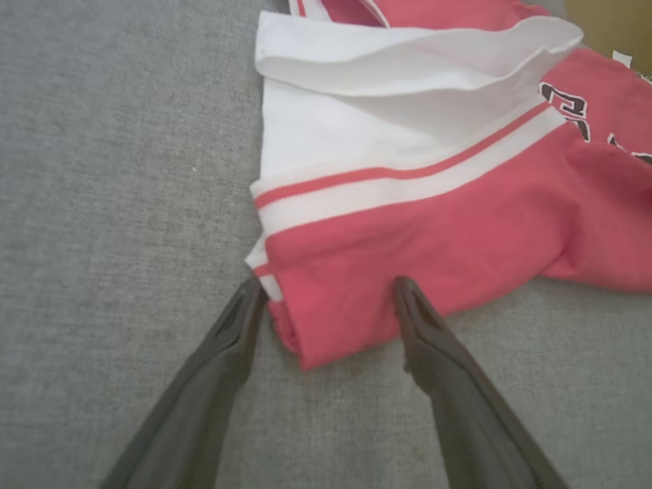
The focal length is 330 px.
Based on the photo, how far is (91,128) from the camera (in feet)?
0.33

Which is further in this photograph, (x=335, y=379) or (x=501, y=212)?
(x=501, y=212)

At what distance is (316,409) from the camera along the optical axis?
9.5 cm

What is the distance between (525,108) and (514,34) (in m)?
0.03

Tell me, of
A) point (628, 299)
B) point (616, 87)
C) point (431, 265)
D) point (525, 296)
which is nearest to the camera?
point (431, 265)

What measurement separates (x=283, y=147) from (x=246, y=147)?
13 millimetres

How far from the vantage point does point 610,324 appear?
152 millimetres

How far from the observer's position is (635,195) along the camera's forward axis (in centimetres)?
17.6

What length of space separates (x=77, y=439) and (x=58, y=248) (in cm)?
4.8

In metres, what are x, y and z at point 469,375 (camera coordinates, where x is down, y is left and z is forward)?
(0.028, -0.031, 0.070)

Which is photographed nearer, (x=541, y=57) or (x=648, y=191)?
(x=541, y=57)

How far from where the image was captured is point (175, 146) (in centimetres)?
10.7

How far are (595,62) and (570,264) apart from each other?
0.24 meters

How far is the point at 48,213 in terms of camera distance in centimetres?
8.7

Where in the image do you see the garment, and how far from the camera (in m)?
(435, 230), 0.115 m

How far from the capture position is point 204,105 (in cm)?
11.7

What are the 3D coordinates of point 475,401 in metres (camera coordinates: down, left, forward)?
(0.031, -0.030, 0.064)

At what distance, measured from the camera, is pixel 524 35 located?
12.8 cm
